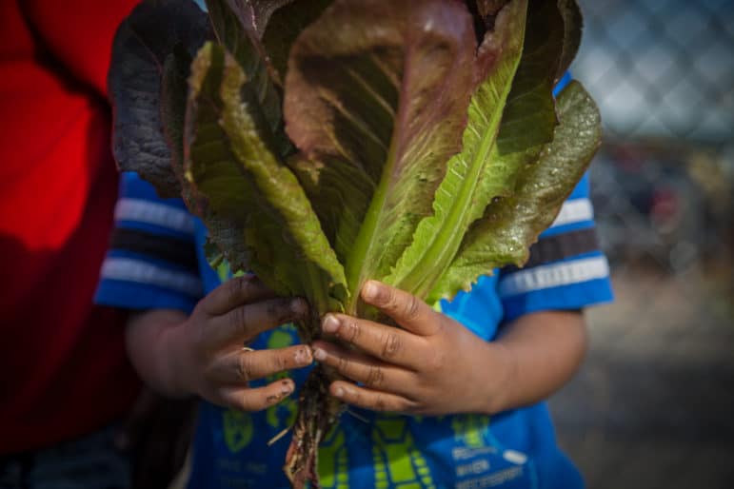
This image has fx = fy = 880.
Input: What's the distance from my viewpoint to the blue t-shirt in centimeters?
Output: It's roughly 68.2 centimetres from the lens.
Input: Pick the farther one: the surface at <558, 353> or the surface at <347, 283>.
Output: the surface at <558, 353>
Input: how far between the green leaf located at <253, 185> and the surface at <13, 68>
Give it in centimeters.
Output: Close to 40.1 centimetres.
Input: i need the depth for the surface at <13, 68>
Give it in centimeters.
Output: Roughly 78.3 centimetres.
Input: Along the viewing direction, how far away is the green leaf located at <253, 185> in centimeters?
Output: Estimated at 49.6 centimetres.
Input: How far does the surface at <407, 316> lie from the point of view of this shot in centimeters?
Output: Roughly 54.3 centimetres.
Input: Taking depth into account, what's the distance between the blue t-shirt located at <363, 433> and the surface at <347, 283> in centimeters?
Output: Looks like 19.0 centimetres.
